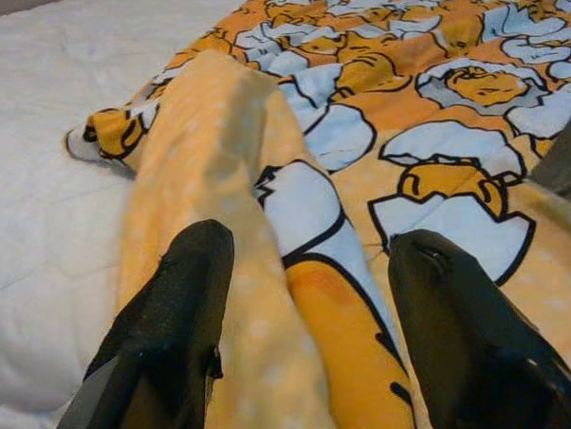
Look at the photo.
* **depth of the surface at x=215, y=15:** 96.1 cm
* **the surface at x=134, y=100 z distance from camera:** 59.4 cm
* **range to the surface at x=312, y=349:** 21.8 cm
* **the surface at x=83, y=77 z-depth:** 69.8 cm
